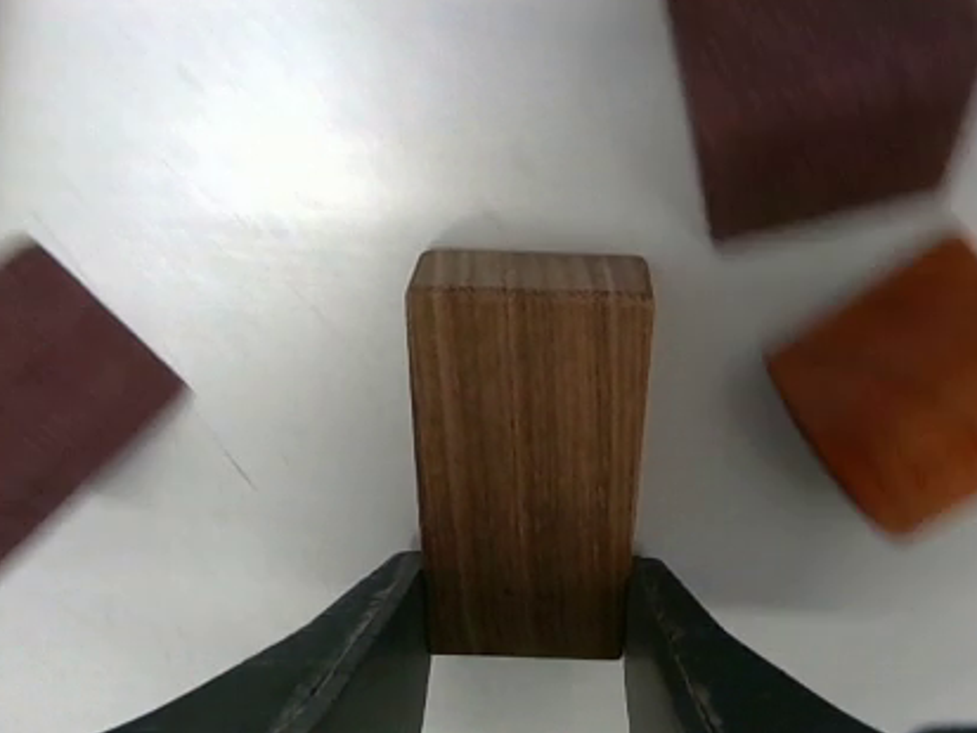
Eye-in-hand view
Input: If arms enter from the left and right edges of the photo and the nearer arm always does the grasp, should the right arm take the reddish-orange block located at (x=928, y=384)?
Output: Yes.
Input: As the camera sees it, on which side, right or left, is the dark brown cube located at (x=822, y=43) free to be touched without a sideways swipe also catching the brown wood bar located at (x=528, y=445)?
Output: Right.
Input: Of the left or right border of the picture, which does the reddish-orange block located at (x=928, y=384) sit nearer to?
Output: Right.
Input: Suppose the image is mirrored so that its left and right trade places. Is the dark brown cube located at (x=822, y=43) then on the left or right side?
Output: Left.
